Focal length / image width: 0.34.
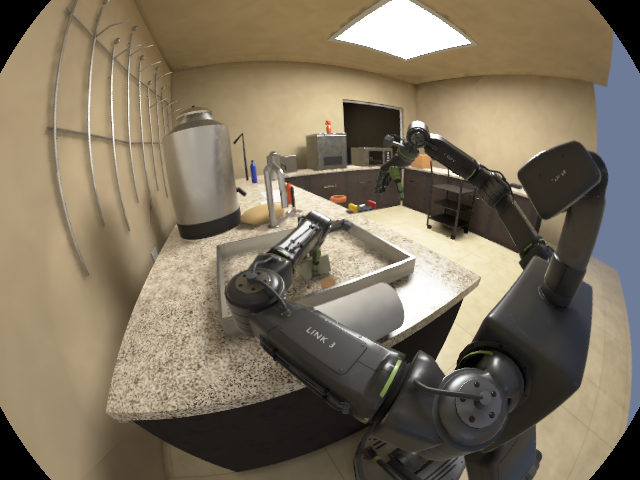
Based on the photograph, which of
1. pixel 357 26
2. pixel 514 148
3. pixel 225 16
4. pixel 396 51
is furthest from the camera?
pixel 514 148

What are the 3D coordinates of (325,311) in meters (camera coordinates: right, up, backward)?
(0.011, -0.137, -0.402)

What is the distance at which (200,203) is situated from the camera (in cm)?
102.3

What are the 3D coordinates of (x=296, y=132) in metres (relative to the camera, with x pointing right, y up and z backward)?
(-0.456, 2.087, -3.852)

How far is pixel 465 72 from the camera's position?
2.883 meters

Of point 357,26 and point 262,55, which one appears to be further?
point 262,55

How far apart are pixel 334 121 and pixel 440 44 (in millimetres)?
2647

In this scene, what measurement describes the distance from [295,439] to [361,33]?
4.121 m

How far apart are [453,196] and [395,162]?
348.9 centimetres

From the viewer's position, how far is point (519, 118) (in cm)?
244.0

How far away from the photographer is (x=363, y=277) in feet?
1.966

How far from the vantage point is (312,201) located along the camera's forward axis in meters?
1.648

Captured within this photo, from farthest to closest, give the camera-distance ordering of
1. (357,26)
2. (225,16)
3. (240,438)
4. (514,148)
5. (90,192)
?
1. (514,148)
2. (357,26)
3. (225,16)
4. (90,192)
5. (240,438)

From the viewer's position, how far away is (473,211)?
2981 millimetres

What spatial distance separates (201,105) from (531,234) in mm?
4343

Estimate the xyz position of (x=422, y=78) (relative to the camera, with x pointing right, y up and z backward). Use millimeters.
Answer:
(2524, 3976, -3893)

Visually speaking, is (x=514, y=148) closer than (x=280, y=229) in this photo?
No

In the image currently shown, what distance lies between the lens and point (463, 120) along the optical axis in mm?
3667

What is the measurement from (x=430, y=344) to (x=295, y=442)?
2.157 ft

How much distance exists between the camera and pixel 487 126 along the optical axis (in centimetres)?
318.3

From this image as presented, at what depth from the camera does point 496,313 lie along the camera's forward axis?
0.192m

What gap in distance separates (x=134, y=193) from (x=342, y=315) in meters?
2.029

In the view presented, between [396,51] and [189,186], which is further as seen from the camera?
[396,51]
